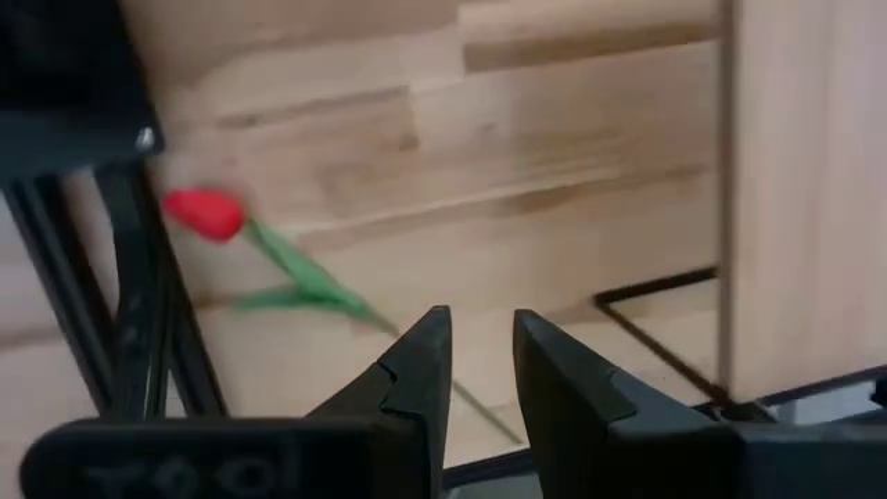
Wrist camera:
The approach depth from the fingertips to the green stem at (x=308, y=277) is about eight inches.
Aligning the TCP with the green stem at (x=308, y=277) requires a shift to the left.
